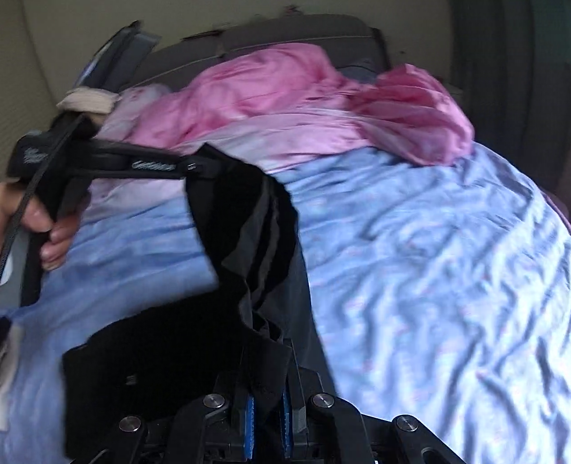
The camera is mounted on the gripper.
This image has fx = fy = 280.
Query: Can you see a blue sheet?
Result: yes
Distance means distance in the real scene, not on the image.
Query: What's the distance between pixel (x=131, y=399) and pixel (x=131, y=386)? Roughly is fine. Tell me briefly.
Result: Looks like 17 millimeters.
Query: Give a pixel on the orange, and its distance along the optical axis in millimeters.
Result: I'd need a view that shows the orange, and this one doesn't.
